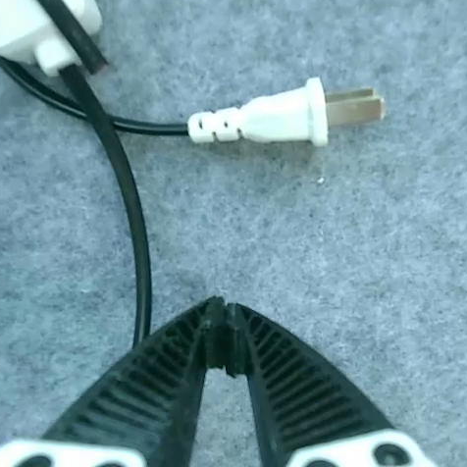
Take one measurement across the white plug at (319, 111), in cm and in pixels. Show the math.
Real span ≈ 4.7 cm
Opposite edges: (221, 141), (377, 94)
Apparent span = √((377 - 221)² + (141 - 94)²) = 163 px
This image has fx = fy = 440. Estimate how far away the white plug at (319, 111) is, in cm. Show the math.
Distance = focal length · real span / apparent span = 440 · 4.7 / 163 = 12.7 cm
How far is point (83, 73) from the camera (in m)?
0.138
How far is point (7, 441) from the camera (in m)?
0.151
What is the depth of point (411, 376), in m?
0.153
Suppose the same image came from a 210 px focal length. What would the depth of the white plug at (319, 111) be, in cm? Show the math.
Distance = focal length · real span / apparent span = 210 · 4.7 / 163 = 6.1 cm
